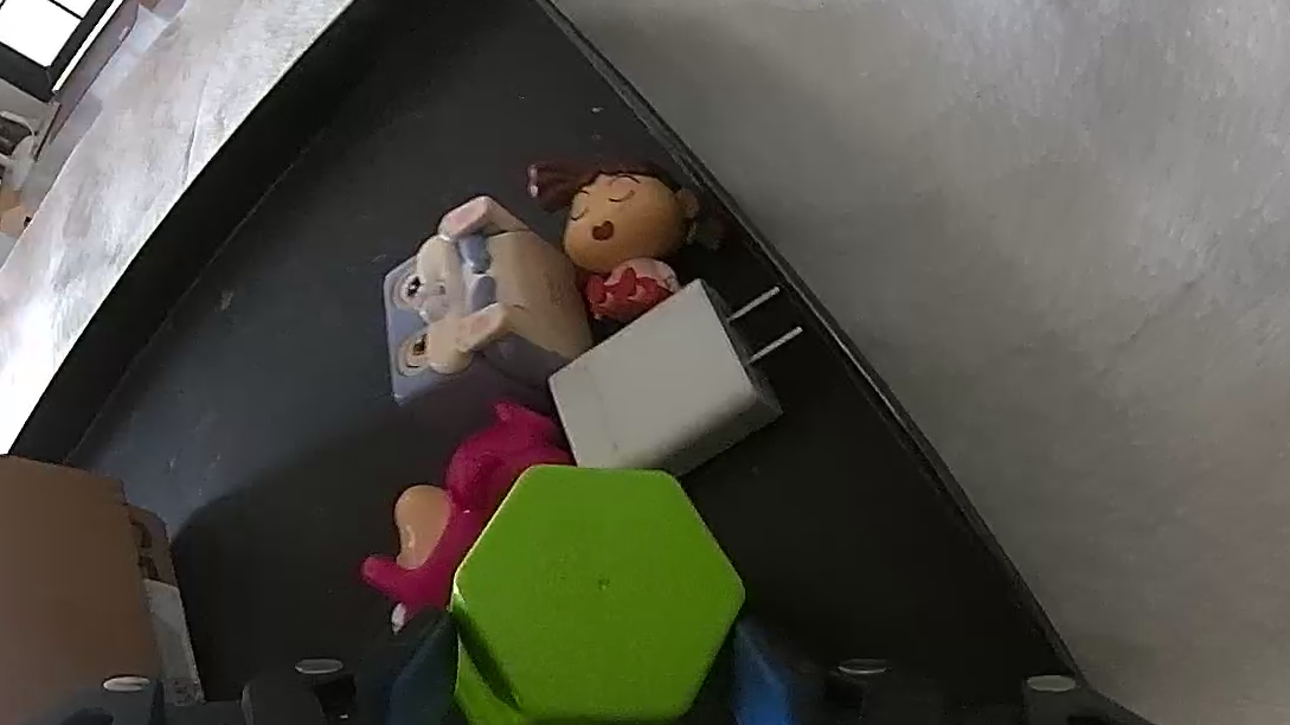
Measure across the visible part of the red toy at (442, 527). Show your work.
Real size ≈ 5.7 cm
Endpoints: (385, 593), (542, 416)
Size in the image = √((542 - 385)² + (593 - 416)²) = 237 px
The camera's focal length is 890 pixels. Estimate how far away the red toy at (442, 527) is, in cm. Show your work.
Depth = focal length · real size / size in the image = 890 · 5.7 / 237 = 21.4 cm
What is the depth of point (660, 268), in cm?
21.5
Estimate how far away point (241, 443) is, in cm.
32.0
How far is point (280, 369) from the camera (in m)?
0.319
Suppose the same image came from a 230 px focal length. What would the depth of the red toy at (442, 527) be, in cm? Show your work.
Depth = focal length · real size / size in the image = 230 · 5.7 / 237 = 5.5 cm
